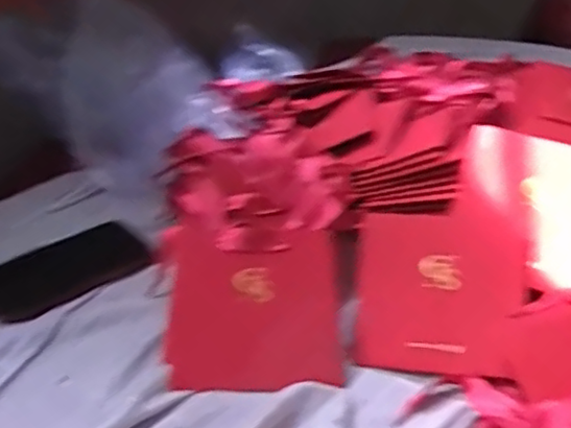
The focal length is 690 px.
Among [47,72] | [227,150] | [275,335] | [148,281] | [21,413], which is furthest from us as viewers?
[47,72]

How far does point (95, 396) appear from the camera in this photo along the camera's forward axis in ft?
1.737

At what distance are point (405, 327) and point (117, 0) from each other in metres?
0.726

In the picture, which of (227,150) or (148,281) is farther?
(227,150)

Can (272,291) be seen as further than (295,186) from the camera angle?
No

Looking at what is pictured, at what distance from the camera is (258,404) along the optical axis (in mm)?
539

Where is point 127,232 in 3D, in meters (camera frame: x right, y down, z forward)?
(-0.162, 0.019, 0.710)

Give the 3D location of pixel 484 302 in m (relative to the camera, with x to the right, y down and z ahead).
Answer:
(0.169, 0.075, 0.590)

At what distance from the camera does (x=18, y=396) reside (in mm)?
529

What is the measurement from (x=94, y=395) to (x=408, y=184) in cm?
35.3

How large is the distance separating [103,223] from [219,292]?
19.6 cm

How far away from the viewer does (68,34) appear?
820 millimetres

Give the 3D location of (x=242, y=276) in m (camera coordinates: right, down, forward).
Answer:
(-0.037, 0.053, 0.591)

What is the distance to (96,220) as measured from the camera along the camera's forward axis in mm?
728

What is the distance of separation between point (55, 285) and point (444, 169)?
38.4cm

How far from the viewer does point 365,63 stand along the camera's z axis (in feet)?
3.823

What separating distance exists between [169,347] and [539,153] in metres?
0.366

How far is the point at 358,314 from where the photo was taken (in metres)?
0.608

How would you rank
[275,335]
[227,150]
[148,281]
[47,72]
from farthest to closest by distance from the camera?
[47,72]
[227,150]
[148,281]
[275,335]

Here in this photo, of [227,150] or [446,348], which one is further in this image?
[227,150]

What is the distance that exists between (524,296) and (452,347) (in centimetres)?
7.5

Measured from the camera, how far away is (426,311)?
1.956 feet

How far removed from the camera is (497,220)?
61.4 cm
